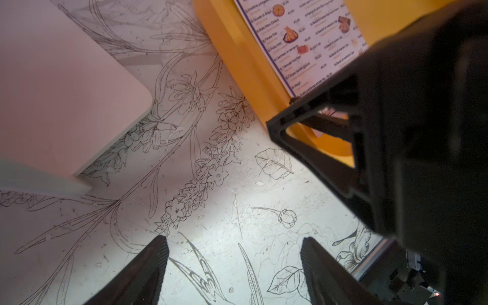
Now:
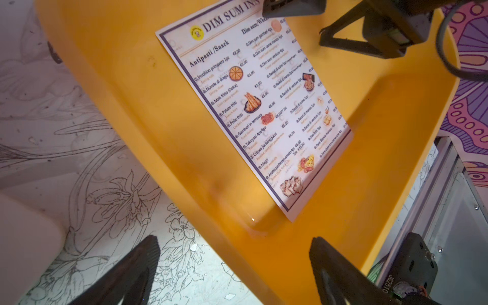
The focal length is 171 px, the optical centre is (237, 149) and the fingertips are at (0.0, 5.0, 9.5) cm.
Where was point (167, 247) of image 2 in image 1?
[216, 131]
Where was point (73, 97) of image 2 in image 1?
[162, 15]
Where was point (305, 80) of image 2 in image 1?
[341, 23]
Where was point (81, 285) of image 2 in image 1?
[159, 139]
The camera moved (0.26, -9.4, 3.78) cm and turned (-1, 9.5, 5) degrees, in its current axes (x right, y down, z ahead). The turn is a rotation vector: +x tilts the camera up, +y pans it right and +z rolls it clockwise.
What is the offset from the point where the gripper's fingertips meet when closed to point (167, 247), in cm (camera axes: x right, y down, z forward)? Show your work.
Match in image 1: (216, 131)
Lens distortion: small
With the camera's turn undone = (216, 131) rotated by (1, -9.5, -5) degrees = (185, 131)
Disparity in y = 131 − 247 = -116 px
Pixels from centre = 131 − 149 = -18 px
Depth = (focal length × move down − pixels from centre × move ahead) ÷ disparity = (171 × (-9.4) − (-18) × 3.78) ÷ (-116) = (-1607.4 − (-68.04)) ÷ (-116) = -1539.36 ÷ (-116) = 13.3 cm
Right of the camera ≈ -5.4 cm
Down from the camera ≈ 7.1 cm
Offset = (right, down, depth) − fingertips = (-5.4, 7.1, 13.3) − (0.0, 5.0, 9.5) = (-5.4, 2.1, 3.8) cm
Between the fingers? no
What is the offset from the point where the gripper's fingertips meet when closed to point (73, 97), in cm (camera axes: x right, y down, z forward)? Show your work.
Match in image 1: (162, 15)
Lens distortion: small, but non-square pixels can throw off triangulation
Depth by eye ≈ 13.0 cm
Right of the camera ≈ -12.4 cm
Down from the camera ≈ -3.7 cm
Offset = (right, down, depth) − fingertips = (-12.4, -3.7, 13.0) − (0.0, 5.0, 9.5) = (-12.4, -8.7, 3.5) cm
Between the fingers? no
